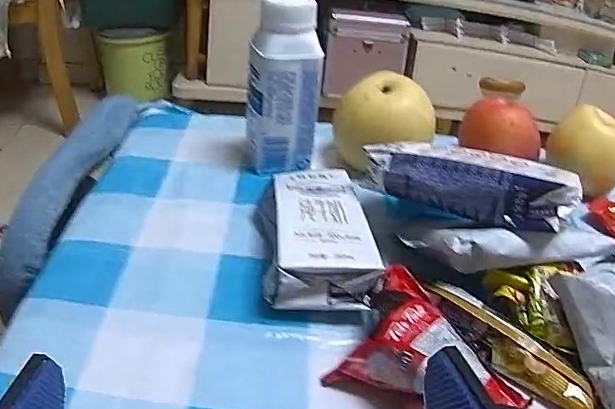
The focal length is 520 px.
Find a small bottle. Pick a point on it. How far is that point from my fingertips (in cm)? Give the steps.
Where the fingertips would meet: at (241, 354), depth ~ 13.1 cm
Small bottle: at (285, 49), depth ~ 34.6 cm
Forward = object depth - fingertip depth = 34.6 - 13.1 = 21.5 cm
Right of the fingertips ~ 3.0 cm
Down from the fingertips ~ -15.2 cm
Total distance = sqrt(forward**2 + right**2 + down**2) = sqrt(21.5**2 + 3.0**2 + (-15.2)**2) = 26.5 cm
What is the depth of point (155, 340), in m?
0.26
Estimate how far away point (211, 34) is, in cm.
133.3
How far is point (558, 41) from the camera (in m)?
1.27
